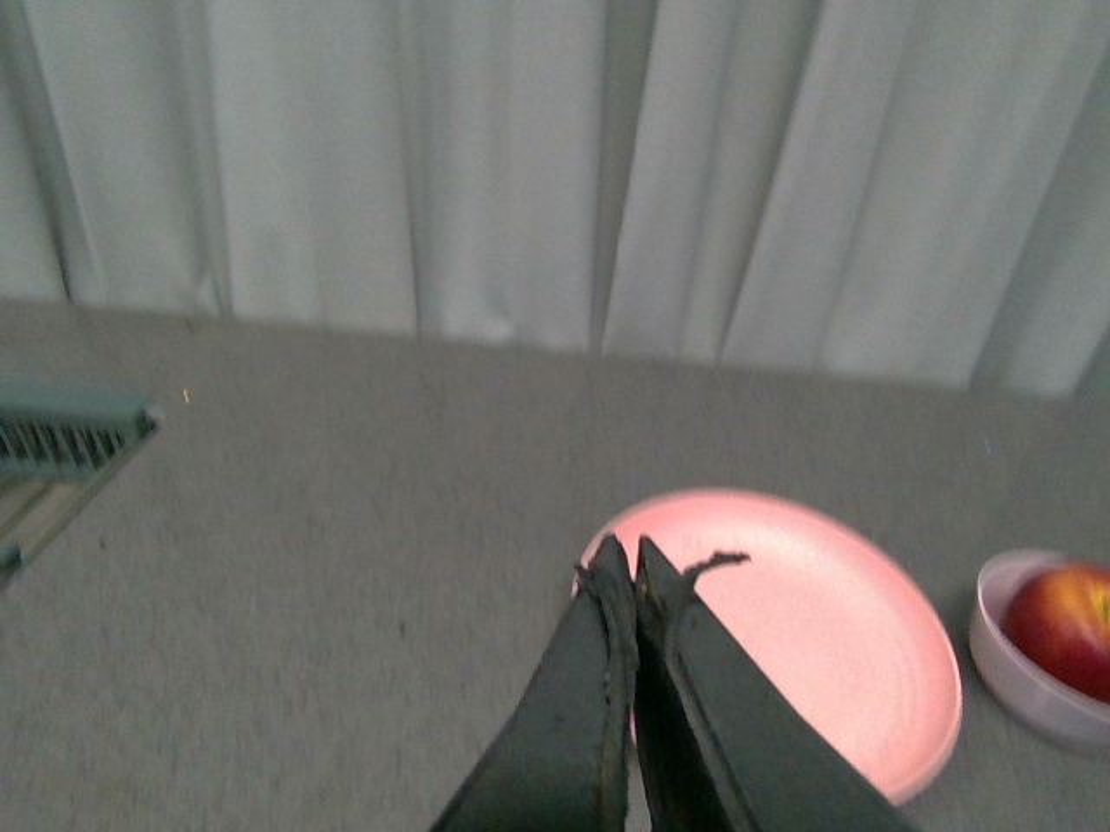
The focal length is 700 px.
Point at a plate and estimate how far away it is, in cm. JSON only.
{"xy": [826, 614], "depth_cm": 45.2}
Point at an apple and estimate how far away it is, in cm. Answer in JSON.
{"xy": [1058, 616], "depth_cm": 39.1}
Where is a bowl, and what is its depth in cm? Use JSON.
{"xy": [1065, 715], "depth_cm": 38.2}
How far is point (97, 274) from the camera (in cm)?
75.0
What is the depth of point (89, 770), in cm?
34.9
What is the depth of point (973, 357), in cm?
70.9
